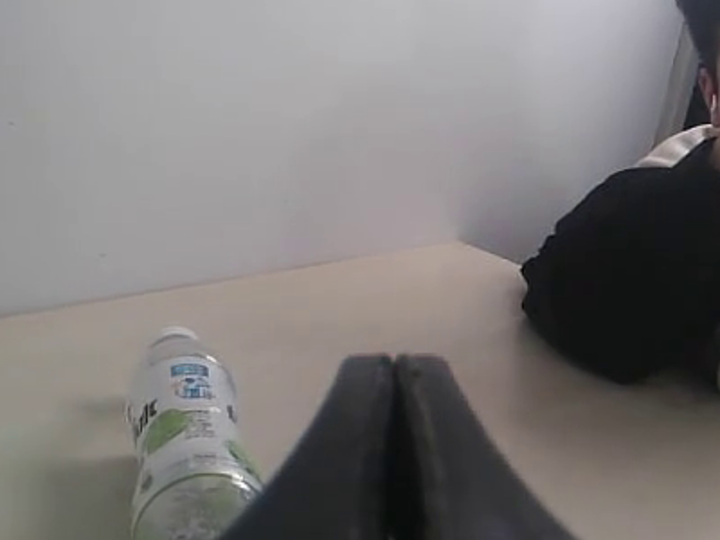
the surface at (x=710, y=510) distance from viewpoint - 635 millimeters
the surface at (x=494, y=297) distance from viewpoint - 1006 millimeters
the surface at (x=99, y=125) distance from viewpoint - 776 millimeters
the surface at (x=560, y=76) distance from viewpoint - 1192 millimeters
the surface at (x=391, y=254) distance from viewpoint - 1115 millimeters
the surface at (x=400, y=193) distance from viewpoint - 1079 millimeters
